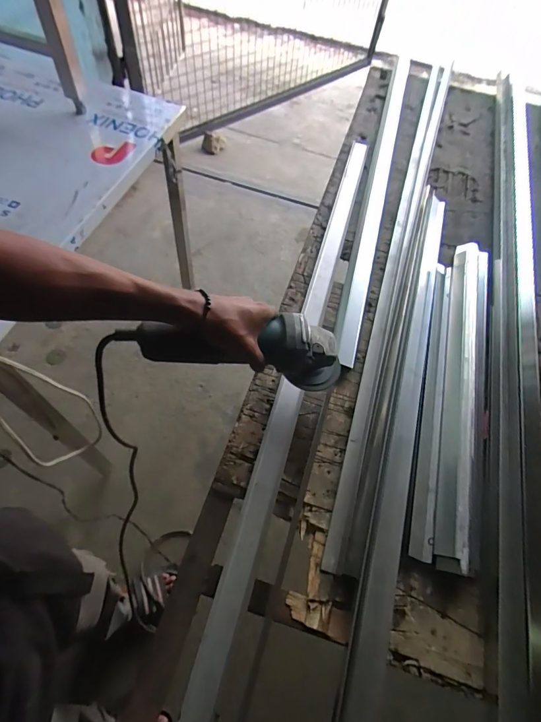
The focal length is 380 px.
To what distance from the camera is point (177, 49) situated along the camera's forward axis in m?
2.064

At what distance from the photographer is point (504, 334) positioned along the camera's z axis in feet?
2.321

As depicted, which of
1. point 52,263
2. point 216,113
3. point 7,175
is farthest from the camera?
point 216,113

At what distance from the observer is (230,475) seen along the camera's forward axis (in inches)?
21.21

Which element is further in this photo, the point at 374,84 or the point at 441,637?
the point at 374,84

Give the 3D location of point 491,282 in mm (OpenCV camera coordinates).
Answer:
(450, -161, 768)

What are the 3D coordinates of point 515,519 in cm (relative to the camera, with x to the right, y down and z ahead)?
(36.1, 23.3, 55.5)

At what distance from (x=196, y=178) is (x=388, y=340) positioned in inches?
73.58

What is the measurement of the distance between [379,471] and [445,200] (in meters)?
0.683

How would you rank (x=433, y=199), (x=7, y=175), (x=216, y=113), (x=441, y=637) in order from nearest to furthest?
(x=441, y=637)
(x=433, y=199)
(x=7, y=175)
(x=216, y=113)

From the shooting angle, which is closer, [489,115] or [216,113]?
[489,115]

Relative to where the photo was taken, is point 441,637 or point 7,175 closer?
point 441,637

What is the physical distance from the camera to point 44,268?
1.148 ft

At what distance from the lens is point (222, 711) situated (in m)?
0.413

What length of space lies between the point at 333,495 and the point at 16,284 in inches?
18.19

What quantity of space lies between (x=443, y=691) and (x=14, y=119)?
1388 millimetres

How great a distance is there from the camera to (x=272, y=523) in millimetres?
519

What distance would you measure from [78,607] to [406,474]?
480 millimetres

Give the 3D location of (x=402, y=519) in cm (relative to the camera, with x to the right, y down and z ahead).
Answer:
(18.3, 21.8, 52.1)

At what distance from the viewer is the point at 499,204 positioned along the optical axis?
90.3cm

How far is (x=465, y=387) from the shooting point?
2.009ft

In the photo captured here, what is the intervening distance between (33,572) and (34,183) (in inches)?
42.31

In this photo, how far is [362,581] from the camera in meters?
0.473
